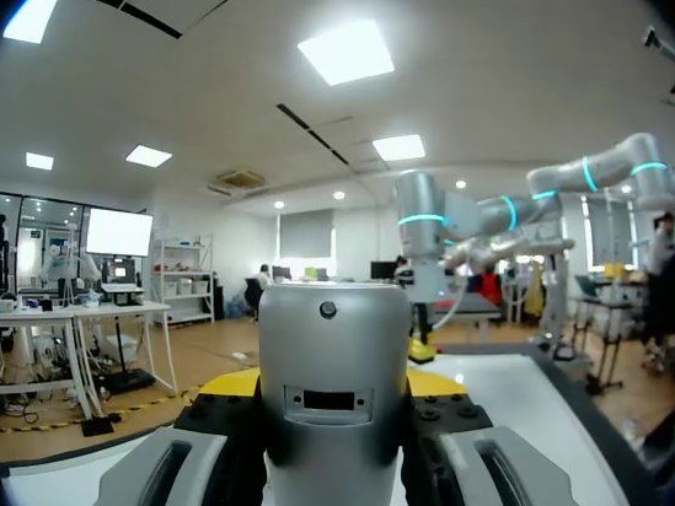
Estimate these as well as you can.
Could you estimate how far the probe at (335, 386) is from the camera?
69 mm
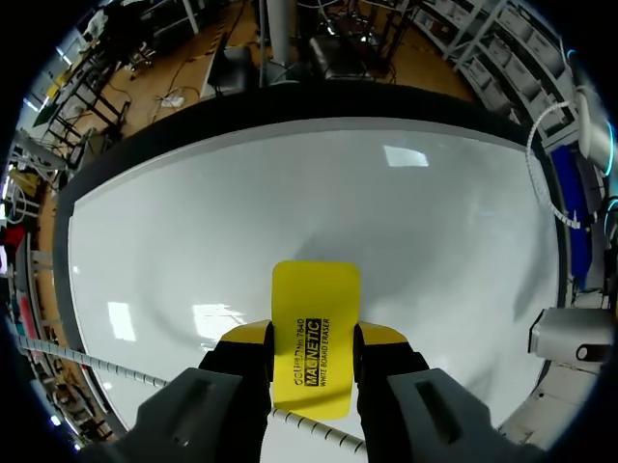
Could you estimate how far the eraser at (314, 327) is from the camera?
97 mm
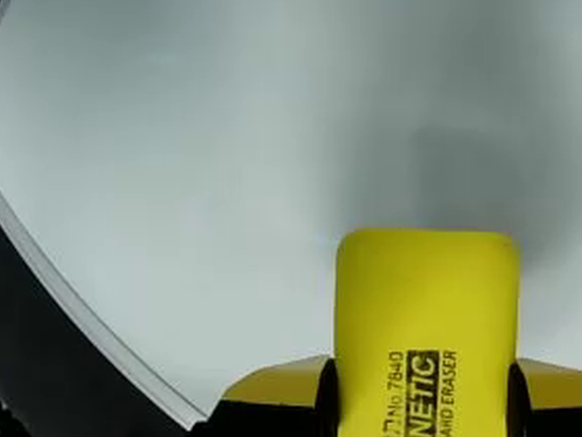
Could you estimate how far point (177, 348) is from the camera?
203 mm
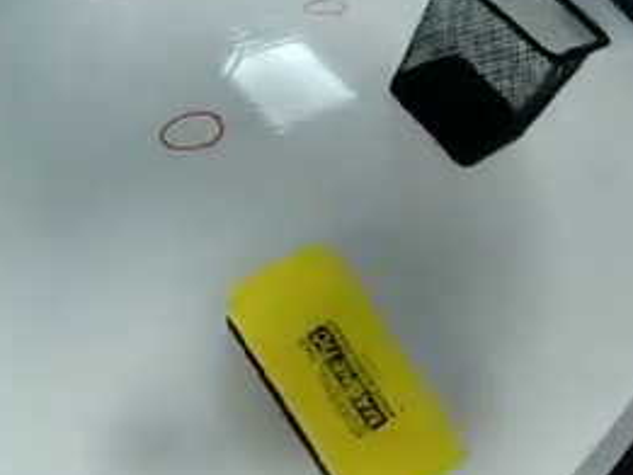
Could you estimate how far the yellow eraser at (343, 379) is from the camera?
189 mm
